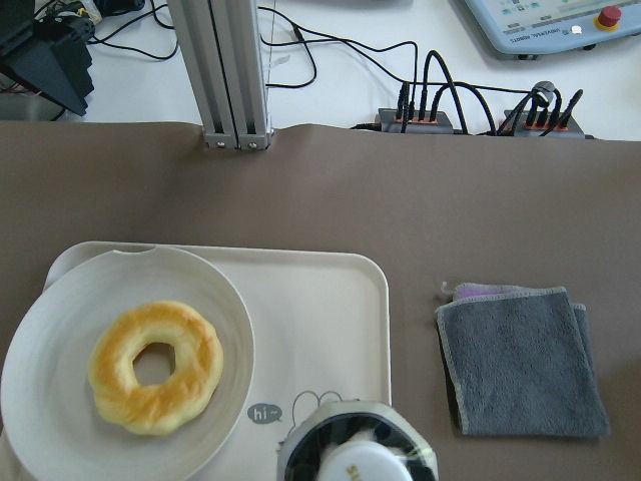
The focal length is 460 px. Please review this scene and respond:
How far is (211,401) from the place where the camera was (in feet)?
1.247

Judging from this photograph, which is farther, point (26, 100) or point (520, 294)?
point (26, 100)

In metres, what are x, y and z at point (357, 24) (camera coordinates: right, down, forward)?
(0.055, -0.332, 0.716)

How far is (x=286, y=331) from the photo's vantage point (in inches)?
16.24

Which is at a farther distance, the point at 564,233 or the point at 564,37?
the point at 564,37

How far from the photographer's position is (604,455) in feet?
1.253

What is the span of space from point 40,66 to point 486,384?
0.585m

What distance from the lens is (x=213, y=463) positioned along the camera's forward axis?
368 millimetres

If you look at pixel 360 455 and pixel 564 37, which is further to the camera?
pixel 564 37

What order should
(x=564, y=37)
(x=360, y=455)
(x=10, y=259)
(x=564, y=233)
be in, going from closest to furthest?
(x=360, y=455)
(x=10, y=259)
(x=564, y=233)
(x=564, y=37)

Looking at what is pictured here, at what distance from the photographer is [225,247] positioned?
444mm

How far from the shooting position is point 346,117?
642 mm

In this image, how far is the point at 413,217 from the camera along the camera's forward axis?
0.465 metres

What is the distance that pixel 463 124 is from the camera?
1.754 ft

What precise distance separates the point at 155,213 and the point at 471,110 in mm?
444

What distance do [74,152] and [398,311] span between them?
0.367 meters

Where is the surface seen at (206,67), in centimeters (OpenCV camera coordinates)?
(-9.6, -14.3, 38.7)

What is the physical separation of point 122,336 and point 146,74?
0.437 m

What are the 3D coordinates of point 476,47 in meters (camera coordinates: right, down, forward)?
(0.234, -0.290, 0.702)

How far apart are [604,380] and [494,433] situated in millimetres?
117

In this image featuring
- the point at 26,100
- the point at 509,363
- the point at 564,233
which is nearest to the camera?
the point at 509,363

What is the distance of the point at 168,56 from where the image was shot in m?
0.680

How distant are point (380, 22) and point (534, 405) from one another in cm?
58.7
